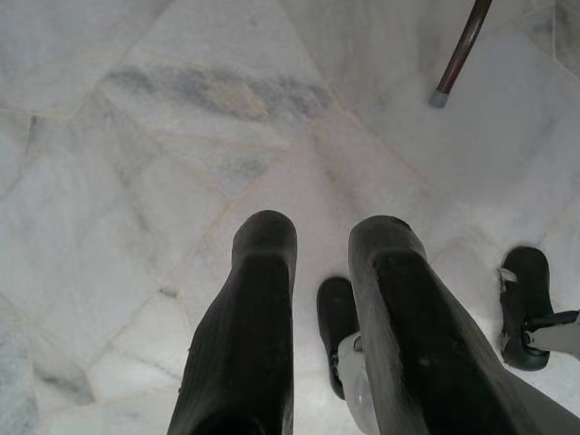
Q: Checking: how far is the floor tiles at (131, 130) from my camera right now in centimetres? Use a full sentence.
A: The estimated depth of the floor tiles at (131, 130) from the camera is 64.2 centimetres.
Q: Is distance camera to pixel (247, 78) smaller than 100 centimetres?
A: yes
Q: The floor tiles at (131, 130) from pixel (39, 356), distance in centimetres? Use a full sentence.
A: distance from the floor tiles at (131, 130) to pixel (39, 356) is roughly 41.2 centimetres
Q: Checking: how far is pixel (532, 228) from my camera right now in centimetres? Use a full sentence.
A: The distance from the camera to pixel (532, 228) comes out to 60.8 centimetres.
